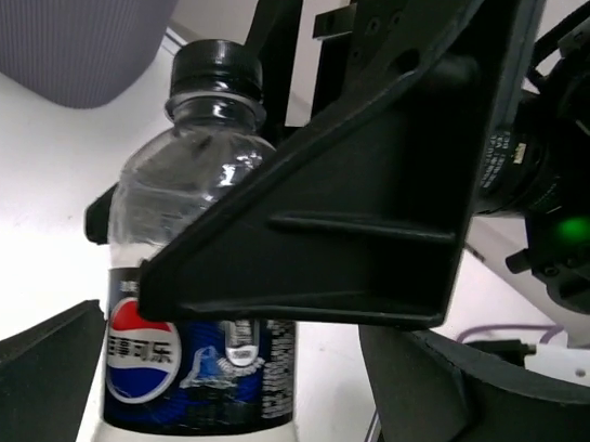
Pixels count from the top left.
<question>Estimate how far the dark blue label sits to the left or right of the gripper tips.</question>
<answer>left 0.9 cm</answer>
